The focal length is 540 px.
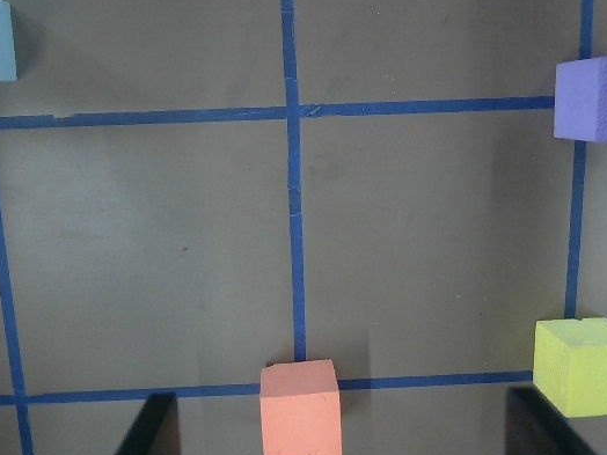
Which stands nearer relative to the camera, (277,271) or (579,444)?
(579,444)

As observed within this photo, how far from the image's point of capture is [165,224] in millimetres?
446

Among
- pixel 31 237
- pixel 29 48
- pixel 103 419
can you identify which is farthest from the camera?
pixel 103 419

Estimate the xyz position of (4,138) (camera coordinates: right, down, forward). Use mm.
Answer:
(-240, -71, 427)

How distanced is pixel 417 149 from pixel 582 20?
16.4cm

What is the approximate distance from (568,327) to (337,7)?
325 mm

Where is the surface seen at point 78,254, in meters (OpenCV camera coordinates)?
(-0.188, 0.022, 0.449)

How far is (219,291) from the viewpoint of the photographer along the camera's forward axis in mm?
460

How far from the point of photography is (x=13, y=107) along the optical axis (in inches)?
16.60

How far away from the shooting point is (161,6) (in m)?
0.41

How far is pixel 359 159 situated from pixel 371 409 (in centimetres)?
22.4

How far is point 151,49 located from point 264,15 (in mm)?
93

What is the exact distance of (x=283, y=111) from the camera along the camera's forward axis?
43.0 centimetres

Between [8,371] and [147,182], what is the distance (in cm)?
20.8

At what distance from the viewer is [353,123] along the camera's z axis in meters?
0.43

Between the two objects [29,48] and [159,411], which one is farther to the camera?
[29,48]

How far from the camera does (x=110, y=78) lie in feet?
1.38

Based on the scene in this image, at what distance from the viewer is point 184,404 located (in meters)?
0.48

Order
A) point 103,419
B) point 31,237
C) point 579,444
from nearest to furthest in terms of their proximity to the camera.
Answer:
point 579,444, point 31,237, point 103,419

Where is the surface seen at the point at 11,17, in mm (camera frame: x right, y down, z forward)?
(-225, -161, 406)

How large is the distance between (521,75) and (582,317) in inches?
8.57

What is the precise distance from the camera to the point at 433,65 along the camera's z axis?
0.43 metres
